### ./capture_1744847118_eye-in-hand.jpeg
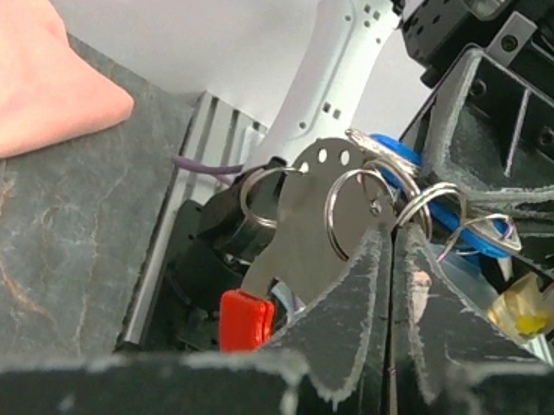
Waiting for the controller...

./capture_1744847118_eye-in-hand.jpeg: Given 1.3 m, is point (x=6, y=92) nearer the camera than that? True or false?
true
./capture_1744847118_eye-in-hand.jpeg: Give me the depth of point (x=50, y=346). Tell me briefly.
0.48 m or so.
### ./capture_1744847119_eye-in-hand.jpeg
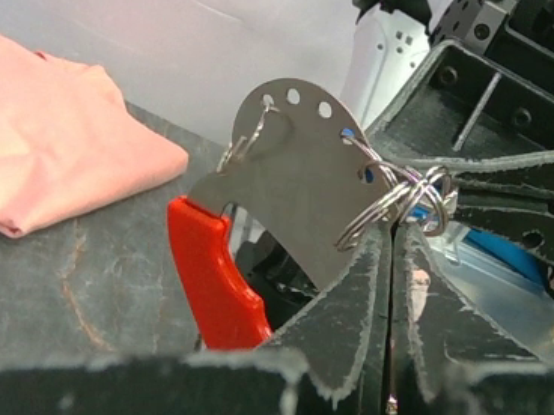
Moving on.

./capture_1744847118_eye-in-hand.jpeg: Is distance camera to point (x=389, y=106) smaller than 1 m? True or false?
true
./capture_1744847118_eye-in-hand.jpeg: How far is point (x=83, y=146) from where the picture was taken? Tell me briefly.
Estimated at 0.63 m.
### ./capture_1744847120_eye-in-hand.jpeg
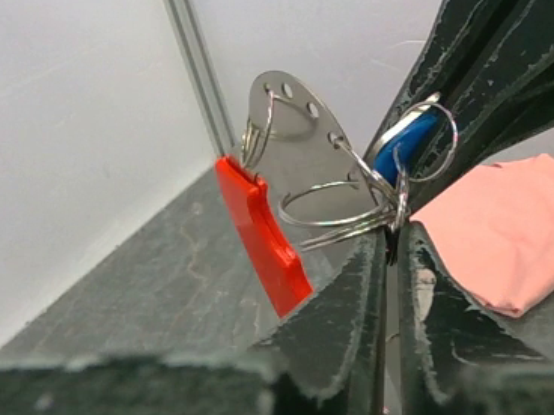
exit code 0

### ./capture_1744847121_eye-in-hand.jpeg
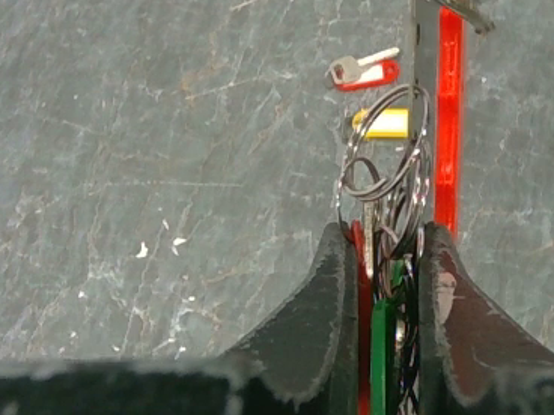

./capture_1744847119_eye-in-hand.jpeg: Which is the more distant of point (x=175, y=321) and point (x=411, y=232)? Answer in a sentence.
Point (x=175, y=321) is further.
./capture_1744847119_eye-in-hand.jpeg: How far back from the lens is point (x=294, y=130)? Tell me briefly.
About 0.16 m from the camera.
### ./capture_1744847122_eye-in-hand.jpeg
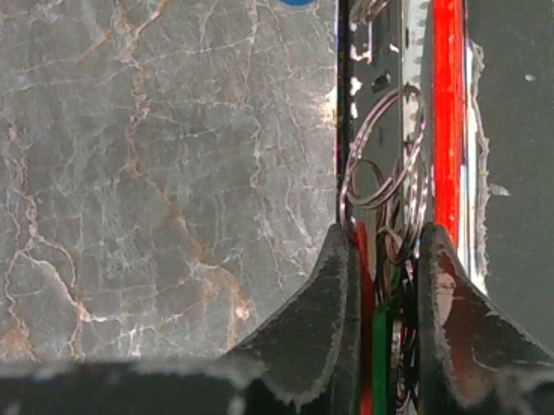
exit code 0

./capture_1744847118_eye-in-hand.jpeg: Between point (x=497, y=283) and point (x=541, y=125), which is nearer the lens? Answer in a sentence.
Point (x=541, y=125) is closer to the camera.
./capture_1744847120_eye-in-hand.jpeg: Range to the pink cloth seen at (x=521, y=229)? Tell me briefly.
0.66 m.
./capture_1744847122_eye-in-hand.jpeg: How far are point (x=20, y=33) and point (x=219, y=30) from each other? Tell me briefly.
0.08 m or so.
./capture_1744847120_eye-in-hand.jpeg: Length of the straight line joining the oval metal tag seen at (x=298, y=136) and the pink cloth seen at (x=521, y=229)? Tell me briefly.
Just about 0.56 m.
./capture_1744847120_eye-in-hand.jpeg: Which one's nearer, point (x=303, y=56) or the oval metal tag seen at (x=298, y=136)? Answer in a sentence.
The closer one is the oval metal tag seen at (x=298, y=136).
